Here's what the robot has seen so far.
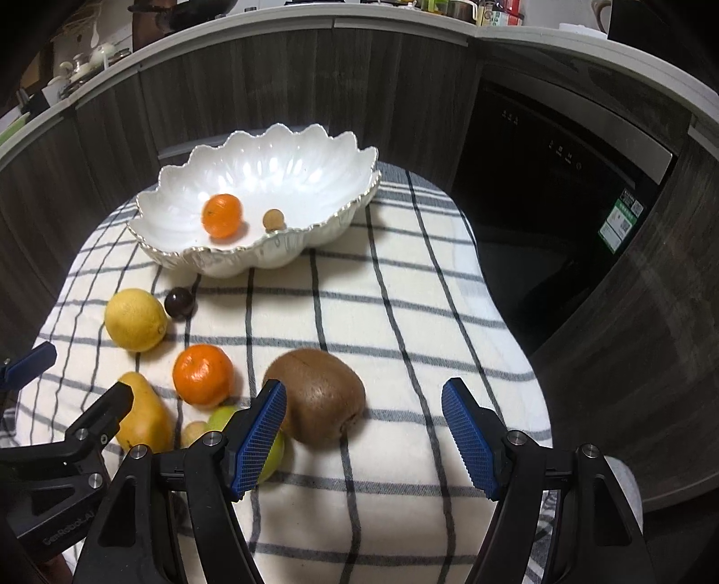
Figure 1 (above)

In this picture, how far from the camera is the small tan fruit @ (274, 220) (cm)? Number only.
26.3
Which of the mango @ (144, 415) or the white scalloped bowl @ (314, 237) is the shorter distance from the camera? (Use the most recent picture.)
mango
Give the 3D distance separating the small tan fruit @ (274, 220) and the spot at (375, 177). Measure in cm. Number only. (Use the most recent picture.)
10.9
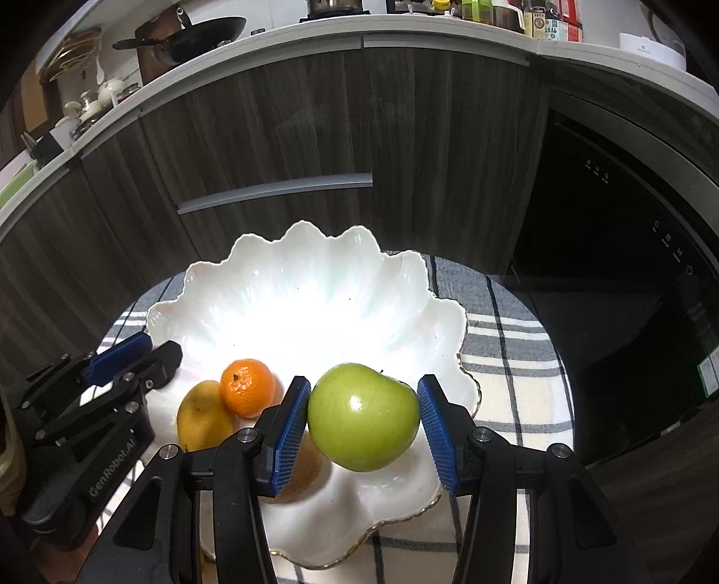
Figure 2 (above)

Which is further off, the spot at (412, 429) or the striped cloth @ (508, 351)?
striped cloth @ (508, 351)
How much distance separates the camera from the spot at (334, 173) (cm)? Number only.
60.8
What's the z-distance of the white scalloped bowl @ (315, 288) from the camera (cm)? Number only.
27.3
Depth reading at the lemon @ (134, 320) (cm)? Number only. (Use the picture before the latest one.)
16.1
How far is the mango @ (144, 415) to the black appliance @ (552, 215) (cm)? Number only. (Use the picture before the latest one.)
58.8
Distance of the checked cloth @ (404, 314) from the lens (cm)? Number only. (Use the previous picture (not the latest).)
23.4
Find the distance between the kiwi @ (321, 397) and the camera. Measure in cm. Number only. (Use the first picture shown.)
14.0
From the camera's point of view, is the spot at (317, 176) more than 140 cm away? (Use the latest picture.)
nope
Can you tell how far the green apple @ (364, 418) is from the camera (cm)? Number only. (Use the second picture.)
9.4
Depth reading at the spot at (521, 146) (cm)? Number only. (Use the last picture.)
49.8
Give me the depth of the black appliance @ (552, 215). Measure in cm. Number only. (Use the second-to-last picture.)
38.5
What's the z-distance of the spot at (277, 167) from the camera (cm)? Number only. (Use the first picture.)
34.6
